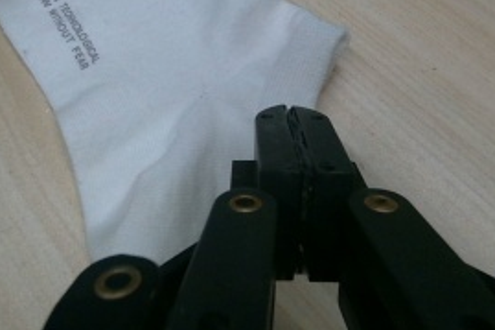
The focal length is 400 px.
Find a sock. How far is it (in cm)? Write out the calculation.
Position in the image: (161, 78)
Endpoints: (49, 102), (289, 3)
Apparent size = sqrt((289 - 49)^2 + (102 - 3)^2) = 260 px
Physical size: about 8.5 cm
Depth = focal length * physical size / apparent size = 400 * 8.5 / 260 = 13.1 cm
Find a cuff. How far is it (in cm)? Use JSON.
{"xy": [299, 59], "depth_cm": 11.0}
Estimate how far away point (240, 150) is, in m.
0.099
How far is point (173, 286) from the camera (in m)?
0.060
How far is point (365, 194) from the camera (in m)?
0.071
